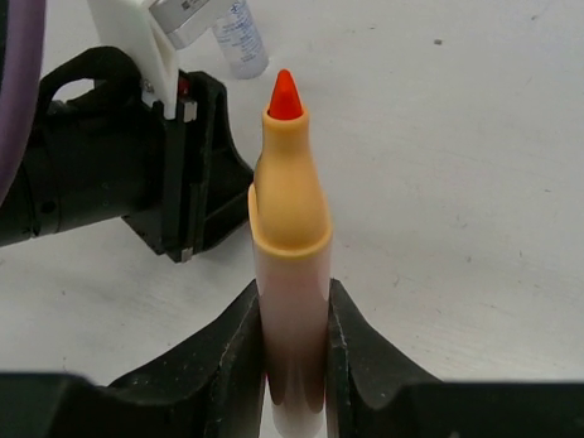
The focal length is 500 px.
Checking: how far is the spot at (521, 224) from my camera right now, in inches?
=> In this image, the depth of the spot at (521, 224) is roughly 11.8 inches.
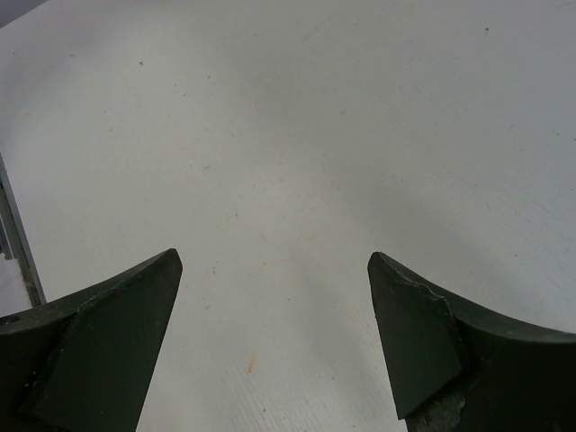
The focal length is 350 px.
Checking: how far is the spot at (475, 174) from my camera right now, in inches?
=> In this image, the depth of the spot at (475, 174) is roughly 12.3 inches.
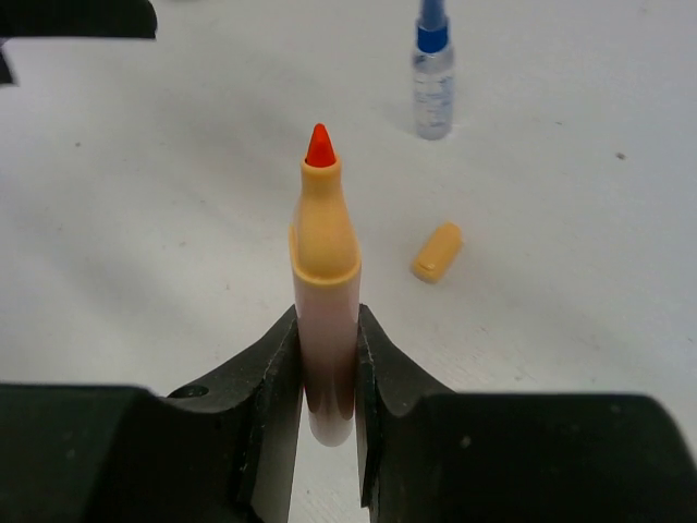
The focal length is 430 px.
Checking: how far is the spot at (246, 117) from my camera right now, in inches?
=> In this image, the depth of the spot at (246, 117) is roughly 16.9 inches.
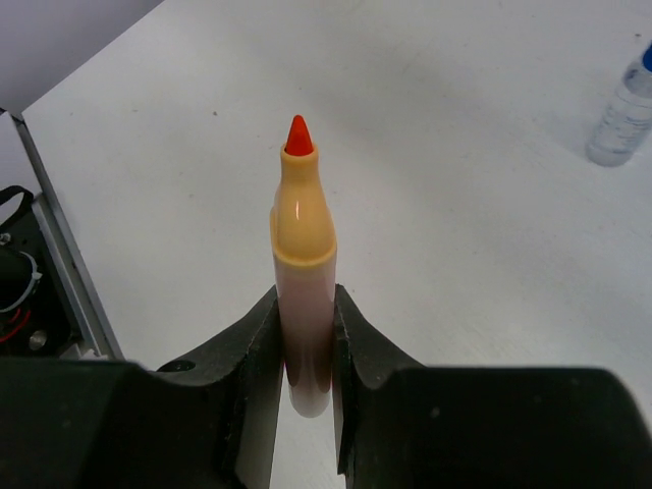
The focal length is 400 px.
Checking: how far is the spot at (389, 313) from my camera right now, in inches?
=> In this image, the depth of the spot at (389, 313) is roughly 12.3 inches.
